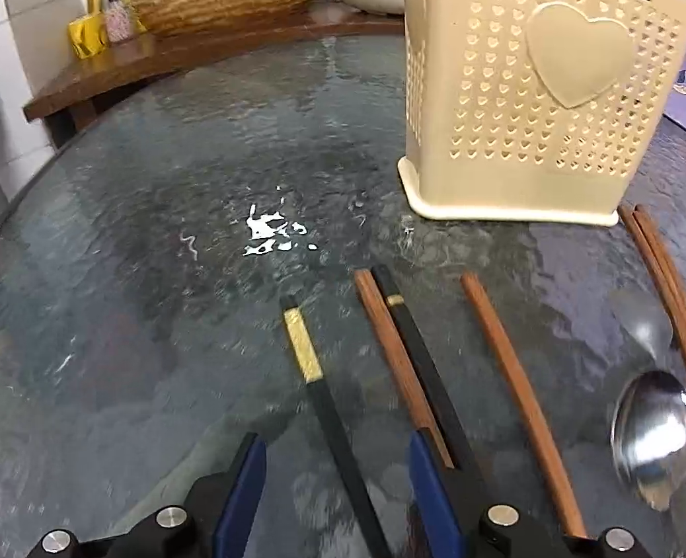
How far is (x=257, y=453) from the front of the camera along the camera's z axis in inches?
3.99

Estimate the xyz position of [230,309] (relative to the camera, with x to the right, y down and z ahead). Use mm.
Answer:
(-47, 12, 167)

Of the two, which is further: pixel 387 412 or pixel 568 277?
pixel 568 277

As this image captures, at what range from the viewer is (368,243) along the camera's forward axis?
0.635 ft

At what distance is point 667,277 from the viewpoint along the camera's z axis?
0.173 meters

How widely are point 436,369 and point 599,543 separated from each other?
9.1 cm

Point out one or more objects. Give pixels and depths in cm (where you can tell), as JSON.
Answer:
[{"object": "steel spoon", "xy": [652, 439], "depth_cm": 9.9}, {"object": "black gold-banded chopstick", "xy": [334, 413], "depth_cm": 13.4}, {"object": "glass worktop", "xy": [268, 228]}]

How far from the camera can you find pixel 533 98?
15.3 centimetres

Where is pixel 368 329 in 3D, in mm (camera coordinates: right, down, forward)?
(10, 20, 158)

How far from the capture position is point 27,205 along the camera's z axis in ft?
0.824

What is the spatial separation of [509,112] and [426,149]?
4.3 centimetres

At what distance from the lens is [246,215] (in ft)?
0.699

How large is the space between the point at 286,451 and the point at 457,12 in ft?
0.565

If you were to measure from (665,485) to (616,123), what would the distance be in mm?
165

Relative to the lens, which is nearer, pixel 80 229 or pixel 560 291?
pixel 560 291

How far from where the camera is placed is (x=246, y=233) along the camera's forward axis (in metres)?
0.203

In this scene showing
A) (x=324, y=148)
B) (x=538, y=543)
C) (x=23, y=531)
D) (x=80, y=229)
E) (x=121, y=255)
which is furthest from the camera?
(x=324, y=148)

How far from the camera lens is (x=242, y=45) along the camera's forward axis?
0.578 meters
